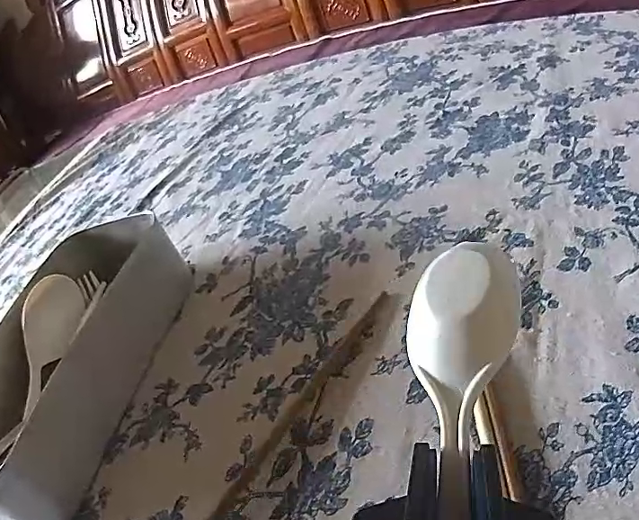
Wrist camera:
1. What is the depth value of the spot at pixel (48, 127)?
Around 189.9 centimetres.
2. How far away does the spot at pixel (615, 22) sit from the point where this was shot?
Around 49.3 centimetres.
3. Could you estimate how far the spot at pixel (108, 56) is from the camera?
Around 169.3 centimetres.
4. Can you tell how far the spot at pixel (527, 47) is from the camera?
Around 49.8 centimetres.
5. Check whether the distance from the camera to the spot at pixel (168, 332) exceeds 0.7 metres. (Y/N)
N.
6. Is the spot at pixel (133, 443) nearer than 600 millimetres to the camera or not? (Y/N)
Y.
